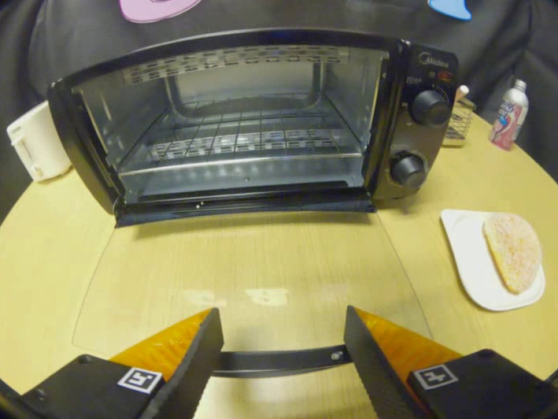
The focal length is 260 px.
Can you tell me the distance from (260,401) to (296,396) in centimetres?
2.6

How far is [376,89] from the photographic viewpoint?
0.172m

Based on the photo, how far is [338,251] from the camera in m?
0.235

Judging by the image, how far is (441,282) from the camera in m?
0.197

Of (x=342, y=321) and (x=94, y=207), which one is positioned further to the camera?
(x=94, y=207)

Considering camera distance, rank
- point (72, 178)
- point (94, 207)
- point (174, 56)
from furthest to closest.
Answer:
point (72, 178) → point (94, 207) → point (174, 56)

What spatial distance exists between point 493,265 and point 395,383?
0.751 feet

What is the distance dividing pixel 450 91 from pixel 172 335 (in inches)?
10.67

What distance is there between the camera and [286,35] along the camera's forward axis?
0.431 ft

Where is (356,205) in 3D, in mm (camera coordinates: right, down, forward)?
(76, -4, 243)

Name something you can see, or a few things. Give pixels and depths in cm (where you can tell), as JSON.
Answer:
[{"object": "toaster oven", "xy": [252, 124]}, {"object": "table", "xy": [32, 278]}, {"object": "bread", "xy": [513, 250]}, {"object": "white plate", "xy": [472, 254], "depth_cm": 20.9}, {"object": "lowered glass door", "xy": [252, 269]}]

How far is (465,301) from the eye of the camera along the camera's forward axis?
177 mm

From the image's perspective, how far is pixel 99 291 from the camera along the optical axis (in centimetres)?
20.8

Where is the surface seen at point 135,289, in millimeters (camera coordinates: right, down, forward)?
(-140, 87, 211)

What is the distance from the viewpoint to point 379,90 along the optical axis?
6.69 inches

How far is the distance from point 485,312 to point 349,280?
0.474ft

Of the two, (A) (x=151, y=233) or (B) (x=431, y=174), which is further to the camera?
(B) (x=431, y=174)

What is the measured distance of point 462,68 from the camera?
50.9cm
